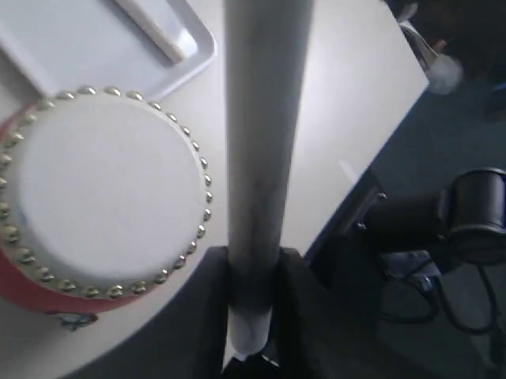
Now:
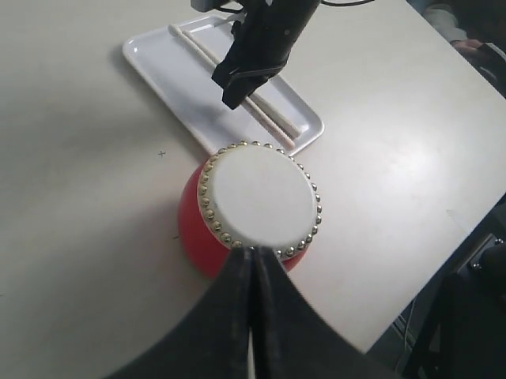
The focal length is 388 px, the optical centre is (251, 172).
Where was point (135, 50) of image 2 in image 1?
out of view
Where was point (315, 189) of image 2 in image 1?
[204, 166]
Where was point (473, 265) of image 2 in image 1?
[358, 224]
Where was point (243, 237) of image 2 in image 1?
[79, 271]
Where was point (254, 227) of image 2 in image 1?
[102, 250]
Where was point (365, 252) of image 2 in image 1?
hidden
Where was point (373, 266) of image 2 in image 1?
hidden
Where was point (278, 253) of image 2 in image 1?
[141, 285]
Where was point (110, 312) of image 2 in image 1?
out of view
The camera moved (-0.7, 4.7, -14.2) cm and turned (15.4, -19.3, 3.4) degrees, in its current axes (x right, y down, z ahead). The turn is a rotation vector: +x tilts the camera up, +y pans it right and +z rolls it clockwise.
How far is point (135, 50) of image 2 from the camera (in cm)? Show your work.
Match in image 1: out of view, so can't triangulate
Estimated depth: about 52.5 cm
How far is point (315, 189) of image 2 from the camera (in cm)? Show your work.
Match in image 1: (204, 166)
Lens distortion: small
Corrected for the turn = (204, 166) rotated by (-15.4, 19.3, -3.4) degrees = (341, 273)
Shift in y = 273 - 189 = 84 px
Pixels from centre = 273 - 172 = 101 px
Depth = (focal length * move down - pixels from centre * move ahead) / shift = (388 * 4.7 - 101 * (-14.2)) / 84 = (1823.6 - (-1434.2)) / 84 = 3257.8 / 84 = 38.8 cm
